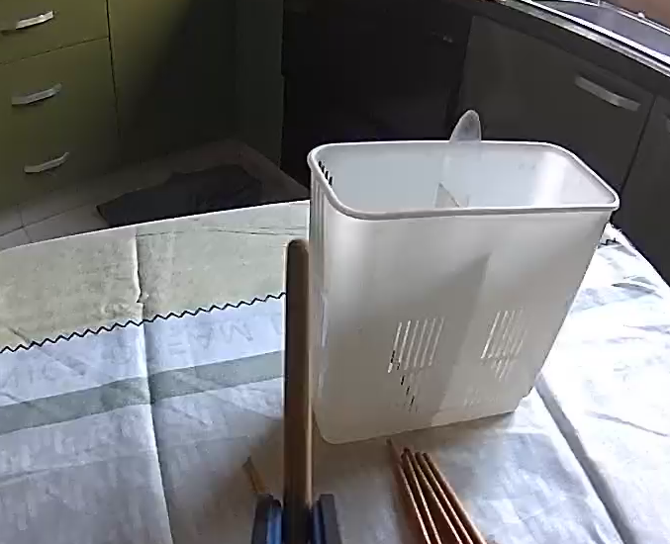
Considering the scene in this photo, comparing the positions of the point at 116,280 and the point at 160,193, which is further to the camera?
the point at 160,193

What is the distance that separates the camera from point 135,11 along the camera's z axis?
156.0 cm

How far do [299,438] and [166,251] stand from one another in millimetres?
371

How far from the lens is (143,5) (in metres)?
1.566

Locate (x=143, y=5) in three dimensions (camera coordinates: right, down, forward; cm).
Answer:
(-52.4, -77.8, 156.3)

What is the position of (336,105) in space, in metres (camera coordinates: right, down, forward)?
(0.009, -0.435, 1.547)

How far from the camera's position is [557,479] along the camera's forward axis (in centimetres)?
33.2

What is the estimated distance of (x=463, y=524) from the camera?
0.990 ft

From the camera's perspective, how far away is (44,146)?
160.9cm

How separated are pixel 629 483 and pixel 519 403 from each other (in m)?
0.089

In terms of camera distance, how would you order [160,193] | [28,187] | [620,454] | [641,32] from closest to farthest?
1. [620,454]
2. [641,32]
3. [28,187]
4. [160,193]

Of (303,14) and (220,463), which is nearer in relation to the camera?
(220,463)

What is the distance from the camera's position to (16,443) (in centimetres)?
31.6

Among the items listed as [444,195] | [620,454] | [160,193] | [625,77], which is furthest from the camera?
[160,193]

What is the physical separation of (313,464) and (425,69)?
1.108 meters

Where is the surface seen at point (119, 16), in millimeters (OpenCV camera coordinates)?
(-584, -740, 1536)

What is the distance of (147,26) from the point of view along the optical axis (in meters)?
1.612

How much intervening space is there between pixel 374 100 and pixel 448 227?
1241 millimetres

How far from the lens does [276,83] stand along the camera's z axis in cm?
172.2

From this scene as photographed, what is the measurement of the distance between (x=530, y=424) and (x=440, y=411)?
0.066 metres

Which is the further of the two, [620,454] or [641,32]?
[641,32]

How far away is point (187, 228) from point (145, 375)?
6.53 inches

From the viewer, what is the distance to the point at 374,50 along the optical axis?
4.463 feet
